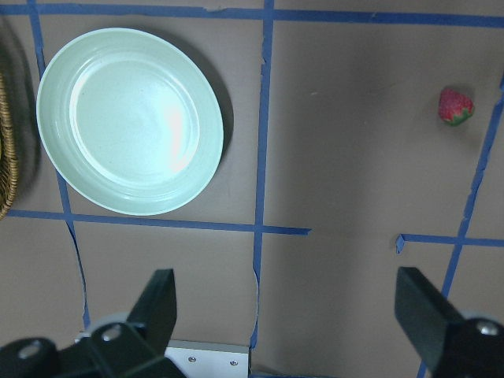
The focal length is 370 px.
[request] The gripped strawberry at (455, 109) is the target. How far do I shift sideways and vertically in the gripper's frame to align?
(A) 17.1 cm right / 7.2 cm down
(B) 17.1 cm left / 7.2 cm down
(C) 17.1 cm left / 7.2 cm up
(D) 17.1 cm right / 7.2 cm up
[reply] (D) 17.1 cm right / 7.2 cm up
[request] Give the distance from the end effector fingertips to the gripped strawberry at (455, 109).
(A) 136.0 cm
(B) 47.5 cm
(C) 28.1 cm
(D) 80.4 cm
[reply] (C) 28.1 cm
